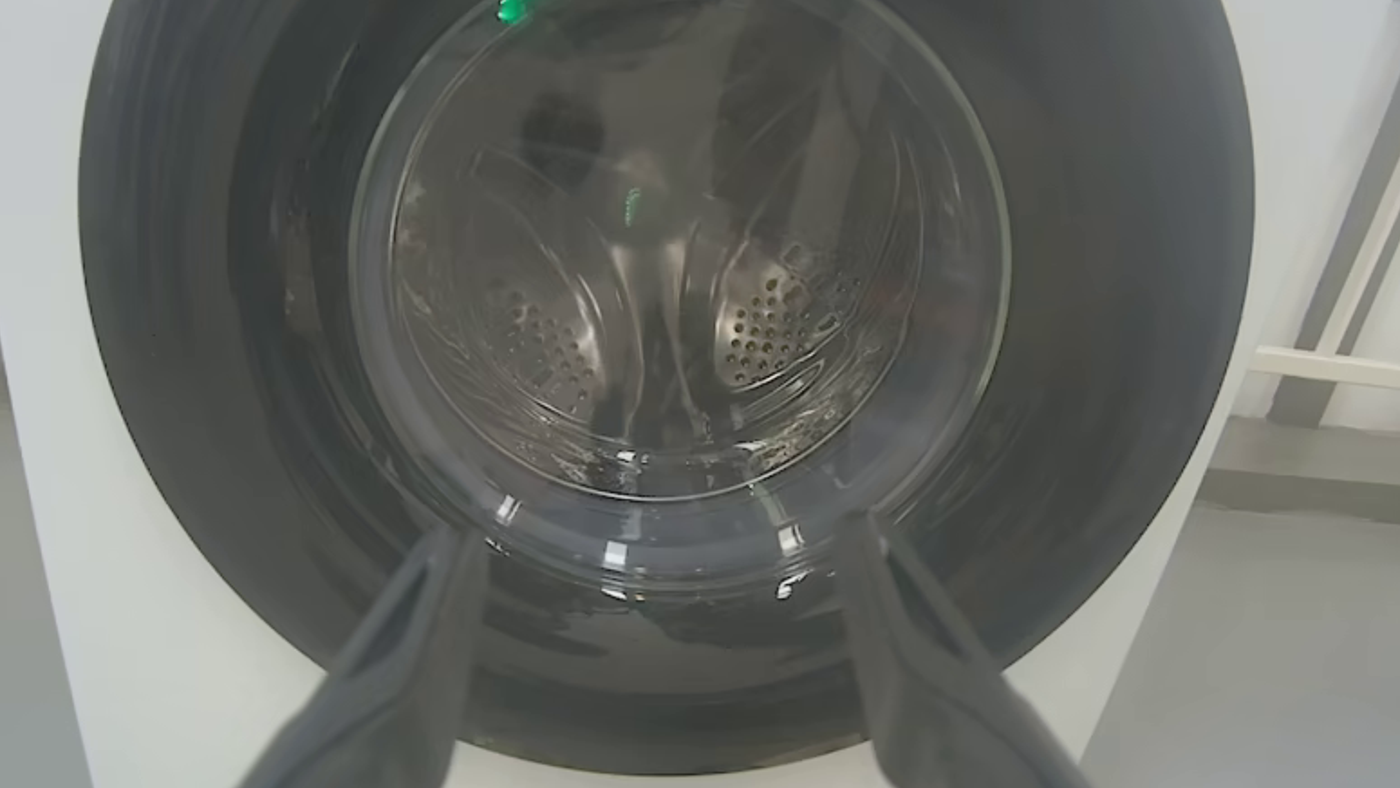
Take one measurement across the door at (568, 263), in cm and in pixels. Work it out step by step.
Physical size ≈ 46.3 cm
Edges: (85, 263), (1247, 263)
Size in the image = 1247 − 85 = 1162 px
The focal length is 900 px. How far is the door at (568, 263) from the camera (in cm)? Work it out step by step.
Depth = focal length × physical size / size in the image = 900 × 46.3 / 1162 = 35.9 cm
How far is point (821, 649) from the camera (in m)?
0.444
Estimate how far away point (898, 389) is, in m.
0.447
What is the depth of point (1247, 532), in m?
1.326
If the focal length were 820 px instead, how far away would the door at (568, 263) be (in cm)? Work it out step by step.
Depth = focal length × physical size / size in the image = 820 × 46.3 / 1162 = 32.7 cm
